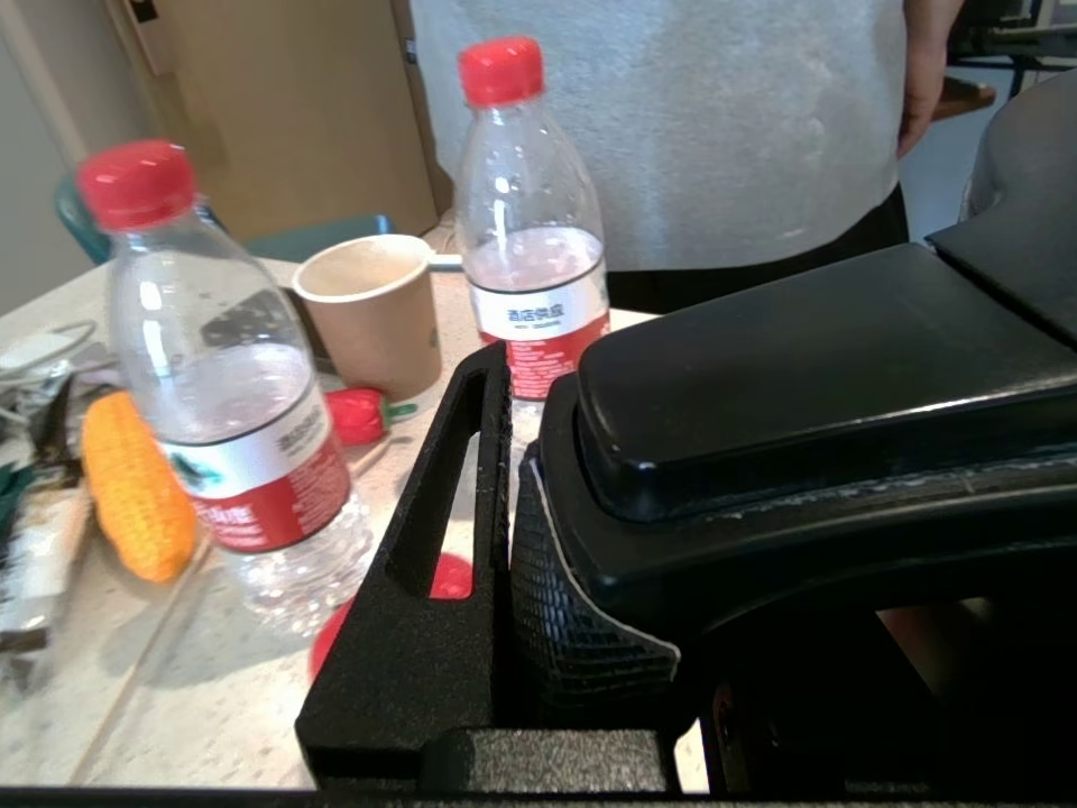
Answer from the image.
[INFO] depth to the paper cup: 396 millimetres.
[INFO] width across the paper cup: 73 millimetres.
